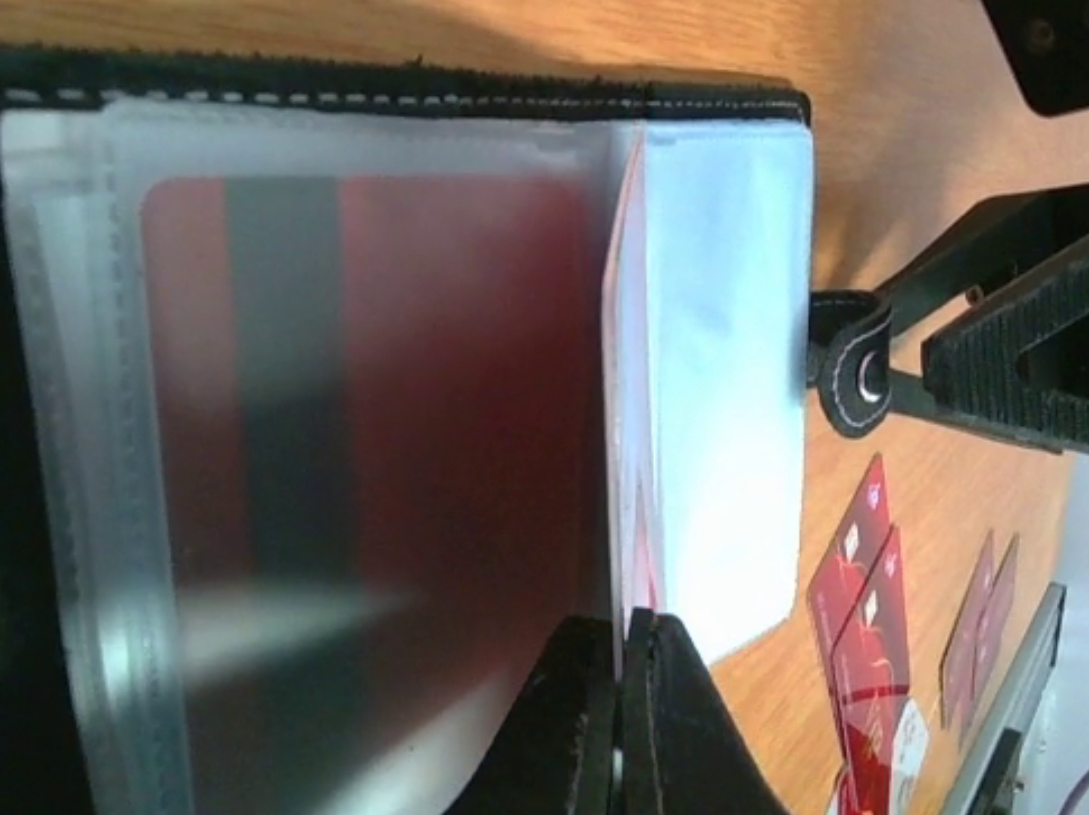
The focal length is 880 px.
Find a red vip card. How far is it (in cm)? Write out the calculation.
Position in the image: (957, 672)
Edge pixels: (950, 726), (976, 560)
Apparent size = sqrt((976 - 950)**2 + (726 - 560)**2) = 168 px
Actual size ~ 8.0 cm
Depth = focal length * actual size / apparent size = 880 * 8.0 / 168 = 41.9 cm
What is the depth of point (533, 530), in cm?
11.2
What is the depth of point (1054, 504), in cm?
60.8
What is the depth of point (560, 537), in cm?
11.6
